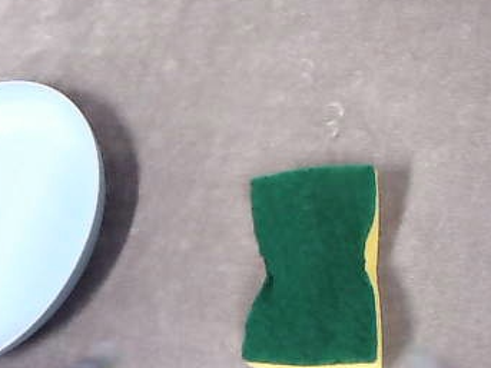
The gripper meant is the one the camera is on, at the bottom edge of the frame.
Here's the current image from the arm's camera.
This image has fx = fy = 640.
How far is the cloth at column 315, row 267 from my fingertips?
Around 177 millimeters
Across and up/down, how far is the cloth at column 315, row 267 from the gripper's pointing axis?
25 millimeters to the right; 51 millimeters down
